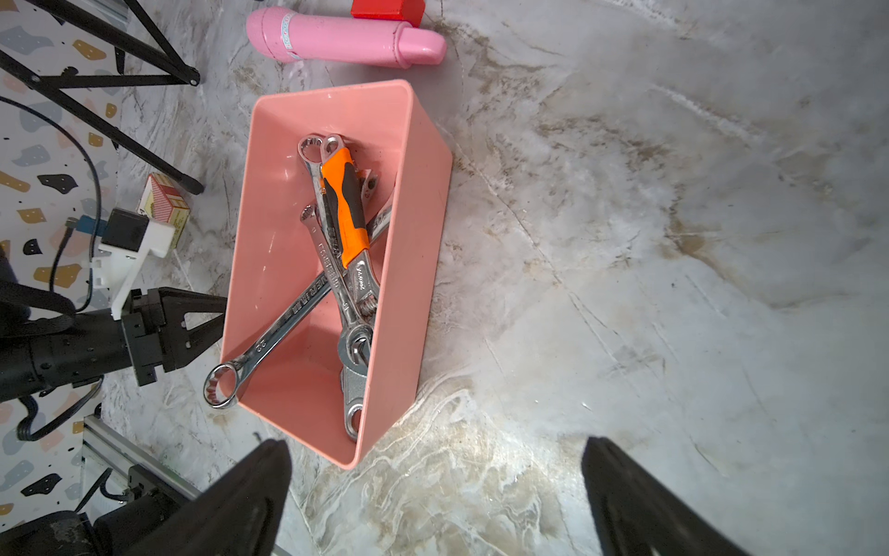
Operator: In the wrist camera image, what side-to-side and up-down translation aligns the tool tip with the storage box seen at (375,112)?
[A] left 5cm and up 9cm
[B] left 5cm and down 9cm
[C] right 5cm and up 9cm
[D] right 5cm and down 9cm
Robot: A
Operator: How far must you still advance to be level with the storage box seen at (375,112)?
[A] 11cm
[B] 20cm
Robot: B
